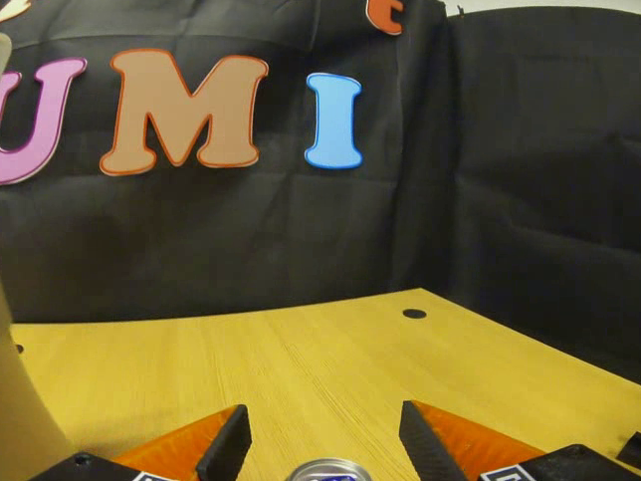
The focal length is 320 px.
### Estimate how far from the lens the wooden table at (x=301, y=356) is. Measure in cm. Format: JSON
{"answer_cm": 46.9}

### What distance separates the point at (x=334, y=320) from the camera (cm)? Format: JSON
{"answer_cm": 61.7}

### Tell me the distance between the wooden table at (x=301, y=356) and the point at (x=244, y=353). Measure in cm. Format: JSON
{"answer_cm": 9.2}

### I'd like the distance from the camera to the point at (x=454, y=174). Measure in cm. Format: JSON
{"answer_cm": 81.2}

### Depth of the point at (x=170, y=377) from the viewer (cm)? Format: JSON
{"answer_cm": 36.6}

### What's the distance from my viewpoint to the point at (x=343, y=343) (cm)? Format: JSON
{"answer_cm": 51.8}

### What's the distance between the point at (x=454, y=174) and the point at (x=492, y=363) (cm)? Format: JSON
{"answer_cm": 58.9}

